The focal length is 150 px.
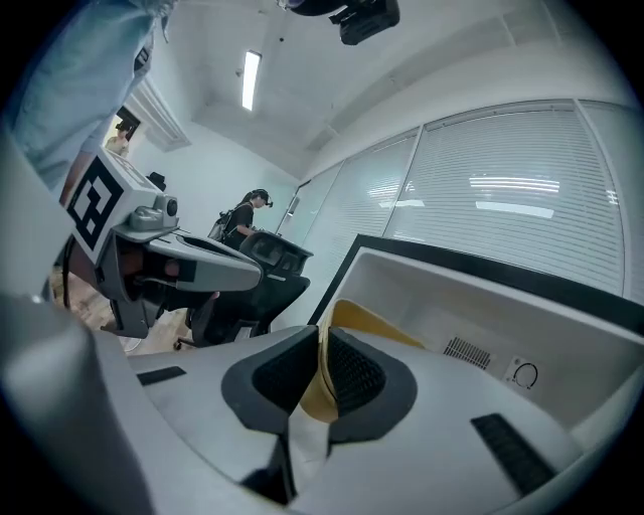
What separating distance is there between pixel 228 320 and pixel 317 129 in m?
3.399

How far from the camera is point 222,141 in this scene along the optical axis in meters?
2.483

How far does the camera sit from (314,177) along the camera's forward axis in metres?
2.607

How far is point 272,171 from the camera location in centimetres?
305.1

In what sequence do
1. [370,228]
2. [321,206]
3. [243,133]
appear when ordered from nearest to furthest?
[370,228] < [321,206] < [243,133]

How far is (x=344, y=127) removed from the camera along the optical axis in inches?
87.12

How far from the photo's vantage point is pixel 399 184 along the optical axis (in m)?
0.867

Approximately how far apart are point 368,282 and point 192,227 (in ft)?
12.840

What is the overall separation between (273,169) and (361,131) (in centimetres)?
216.3

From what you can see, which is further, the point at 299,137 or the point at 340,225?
the point at 299,137

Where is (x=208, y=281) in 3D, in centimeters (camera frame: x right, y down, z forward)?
(-10.2, 2.2, 11.5)

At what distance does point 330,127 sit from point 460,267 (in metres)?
3.220

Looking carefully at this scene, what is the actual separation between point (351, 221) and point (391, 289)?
0.945 meters

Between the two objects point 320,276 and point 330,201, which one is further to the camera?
point 330,201

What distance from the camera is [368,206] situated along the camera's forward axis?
41.44 inches

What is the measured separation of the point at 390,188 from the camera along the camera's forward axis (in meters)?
0.925

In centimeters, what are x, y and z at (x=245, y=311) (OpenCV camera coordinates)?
(-41.3, 29.2, 72.1)

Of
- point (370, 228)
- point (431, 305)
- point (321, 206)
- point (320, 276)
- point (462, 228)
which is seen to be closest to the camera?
point (431, 305)

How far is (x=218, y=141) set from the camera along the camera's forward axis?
2450 millimetres

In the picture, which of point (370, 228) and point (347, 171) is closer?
point (370, 228)

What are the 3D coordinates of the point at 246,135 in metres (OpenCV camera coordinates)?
(-1.707, -2.655, 2.609)

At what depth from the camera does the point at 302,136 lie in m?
2.850

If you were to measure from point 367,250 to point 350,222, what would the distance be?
98.4 cm
